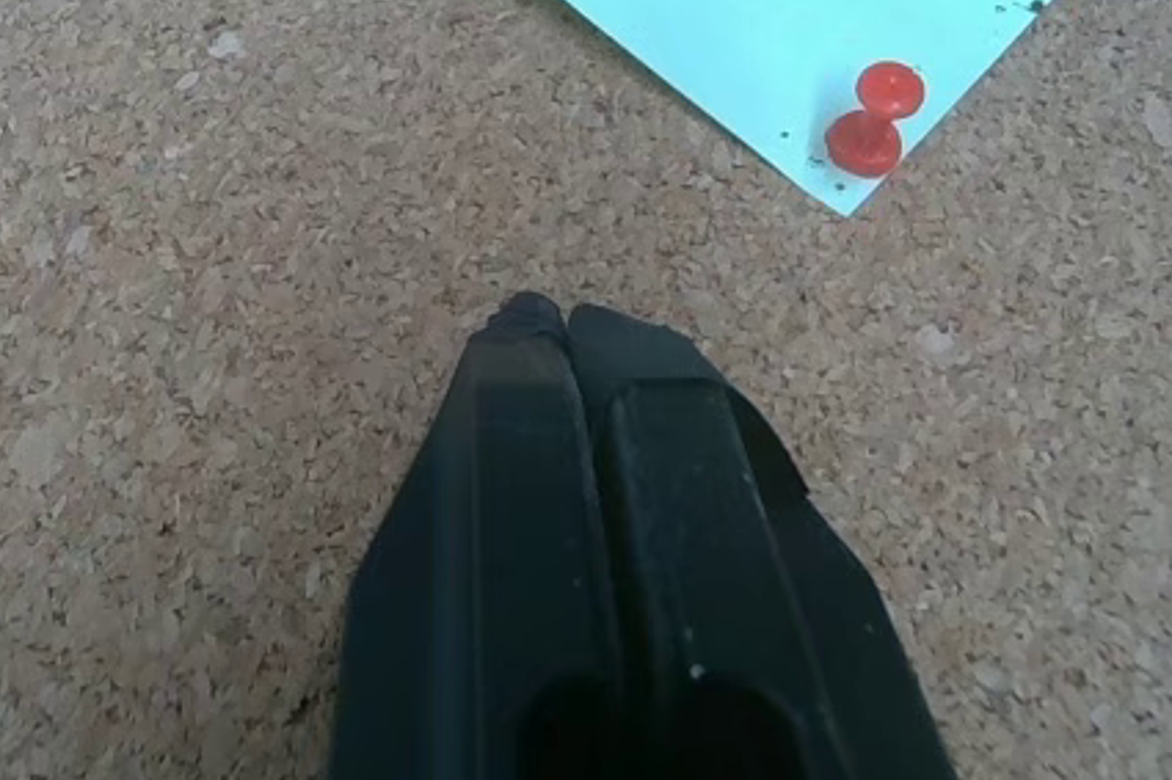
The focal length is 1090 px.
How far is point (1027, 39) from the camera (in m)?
0.14
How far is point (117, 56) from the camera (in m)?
0.13
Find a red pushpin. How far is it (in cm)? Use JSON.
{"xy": [872, 122], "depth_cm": 11.9}
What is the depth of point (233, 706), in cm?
8.8
